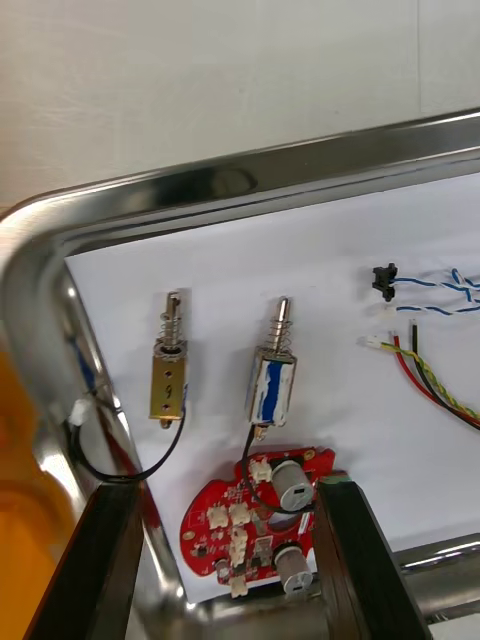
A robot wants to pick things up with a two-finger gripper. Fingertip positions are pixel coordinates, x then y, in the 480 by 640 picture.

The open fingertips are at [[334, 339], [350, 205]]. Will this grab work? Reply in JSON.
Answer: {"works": false, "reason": "misses"}

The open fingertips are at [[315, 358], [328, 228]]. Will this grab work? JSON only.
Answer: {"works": false, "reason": "misses"}

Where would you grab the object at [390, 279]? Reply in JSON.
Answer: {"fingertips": [[381, 322], [383, 232]]}

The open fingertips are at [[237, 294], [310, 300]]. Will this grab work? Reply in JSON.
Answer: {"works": false, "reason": "misses"}

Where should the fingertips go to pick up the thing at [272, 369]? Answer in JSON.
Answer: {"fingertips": [[224, 367], [311, 374]]}

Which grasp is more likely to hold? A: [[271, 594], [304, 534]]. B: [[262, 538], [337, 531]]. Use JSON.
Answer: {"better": "A", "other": "misses"}

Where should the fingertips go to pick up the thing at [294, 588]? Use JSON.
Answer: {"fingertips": [[257, 576], [327, 556]]}

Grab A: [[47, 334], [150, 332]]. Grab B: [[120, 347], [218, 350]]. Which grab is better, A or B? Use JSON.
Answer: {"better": "B", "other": "finger_hits_object"}

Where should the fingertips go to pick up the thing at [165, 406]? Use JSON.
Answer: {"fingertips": [[125, 349], [213, 353]]}

